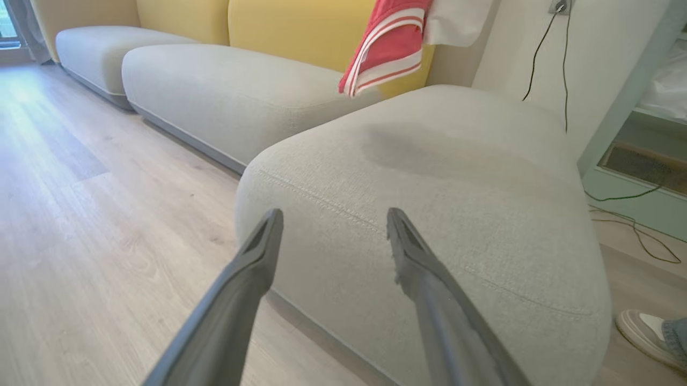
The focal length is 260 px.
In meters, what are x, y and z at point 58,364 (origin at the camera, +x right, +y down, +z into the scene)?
(-0.509, 0.327, 0.432)

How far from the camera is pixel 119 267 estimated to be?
618mm

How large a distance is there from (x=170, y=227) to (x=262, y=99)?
17.73 inches

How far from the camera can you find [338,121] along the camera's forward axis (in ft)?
1.88

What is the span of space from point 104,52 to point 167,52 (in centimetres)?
45.4

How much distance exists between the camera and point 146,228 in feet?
2.39

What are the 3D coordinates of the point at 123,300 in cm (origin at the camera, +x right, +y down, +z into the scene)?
(-47.3, 25.3, 54.9)

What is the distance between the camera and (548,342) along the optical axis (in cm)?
25.8

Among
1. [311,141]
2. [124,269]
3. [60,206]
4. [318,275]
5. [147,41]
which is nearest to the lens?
[318,275]

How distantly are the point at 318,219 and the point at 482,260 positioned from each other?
0.679 ft

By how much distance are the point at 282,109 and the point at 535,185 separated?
0.59 meters

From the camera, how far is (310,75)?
950 mm

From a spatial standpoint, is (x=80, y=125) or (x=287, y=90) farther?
(x=80, y=125)

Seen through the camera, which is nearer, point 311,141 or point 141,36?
point 311,141

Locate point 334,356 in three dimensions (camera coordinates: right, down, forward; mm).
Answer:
(-14, 338, 506)

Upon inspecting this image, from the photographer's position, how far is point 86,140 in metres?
1.11

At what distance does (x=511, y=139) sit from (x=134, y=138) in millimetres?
1446

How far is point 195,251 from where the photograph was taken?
68.3 centimetres

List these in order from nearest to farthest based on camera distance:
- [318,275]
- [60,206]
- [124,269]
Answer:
[318,275], [124,269], [60,206]

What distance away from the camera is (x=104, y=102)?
150.1 centimetres

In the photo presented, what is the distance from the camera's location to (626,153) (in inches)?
39.87

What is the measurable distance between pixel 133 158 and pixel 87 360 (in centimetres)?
80.5

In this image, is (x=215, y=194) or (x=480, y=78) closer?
(x=215, y=194)
